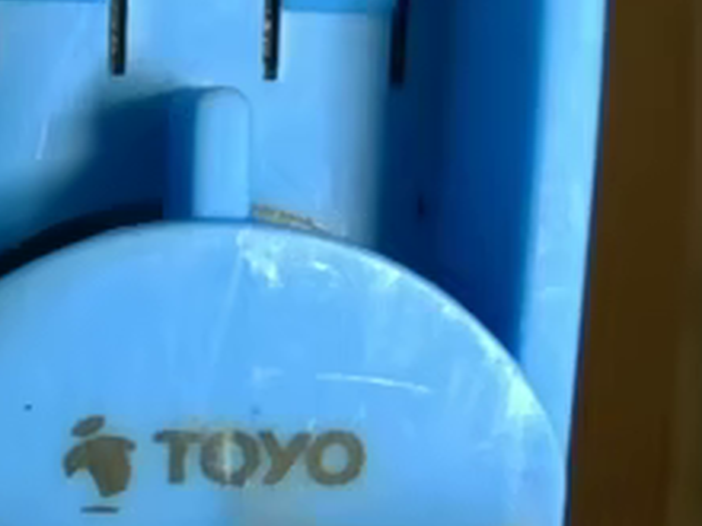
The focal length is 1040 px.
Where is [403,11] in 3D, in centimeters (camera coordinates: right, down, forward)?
(0.3, -1.8, 7.9)

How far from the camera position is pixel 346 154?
7.9cm

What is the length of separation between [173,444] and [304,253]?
1.5 cm

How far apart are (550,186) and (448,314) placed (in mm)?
11

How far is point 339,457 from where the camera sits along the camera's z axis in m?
0.069

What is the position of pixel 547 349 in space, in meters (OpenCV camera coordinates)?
(0.013, 0.006, 0.075)

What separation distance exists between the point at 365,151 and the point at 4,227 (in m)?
0.027

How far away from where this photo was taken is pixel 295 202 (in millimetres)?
78

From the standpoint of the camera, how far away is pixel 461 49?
79 mm

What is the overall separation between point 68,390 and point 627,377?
0.144 meters

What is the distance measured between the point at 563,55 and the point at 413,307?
0.065 ft

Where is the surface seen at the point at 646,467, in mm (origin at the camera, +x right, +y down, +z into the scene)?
(51, 37, 194)

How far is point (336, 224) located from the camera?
8.0 centimetres

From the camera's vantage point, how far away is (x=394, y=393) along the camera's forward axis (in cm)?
6.9

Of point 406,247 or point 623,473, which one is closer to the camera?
point 406,247

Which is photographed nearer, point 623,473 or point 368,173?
point 368,173

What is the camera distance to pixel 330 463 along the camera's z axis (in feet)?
0.226

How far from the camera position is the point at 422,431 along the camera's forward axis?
70 mm

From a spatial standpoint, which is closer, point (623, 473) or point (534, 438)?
point (534, 438)

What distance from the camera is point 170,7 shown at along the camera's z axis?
0.243 ft
